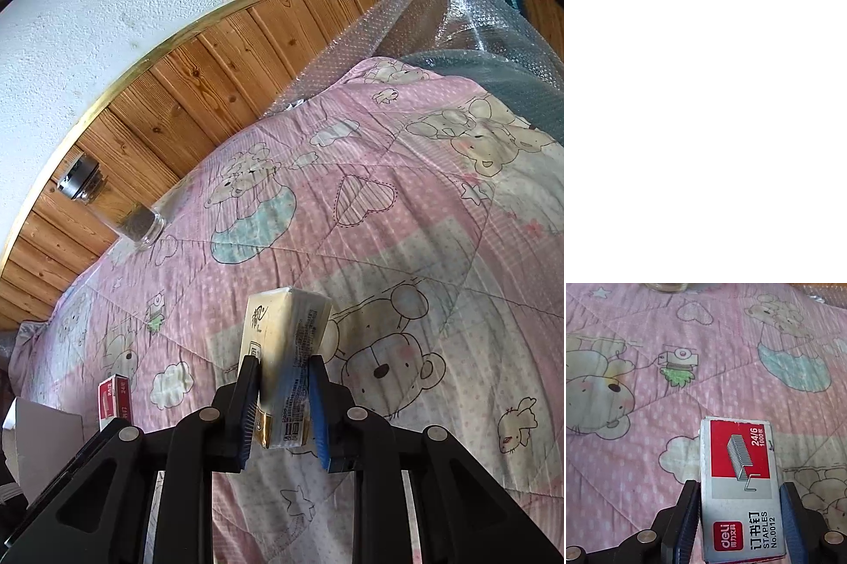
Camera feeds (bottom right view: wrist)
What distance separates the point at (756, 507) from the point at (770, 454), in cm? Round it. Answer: ~3 cm
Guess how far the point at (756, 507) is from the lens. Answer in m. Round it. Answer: ~0.11 m
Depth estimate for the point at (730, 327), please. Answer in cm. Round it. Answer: ~31 cm
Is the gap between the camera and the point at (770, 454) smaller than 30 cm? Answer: yep
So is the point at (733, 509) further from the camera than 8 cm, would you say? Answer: yep
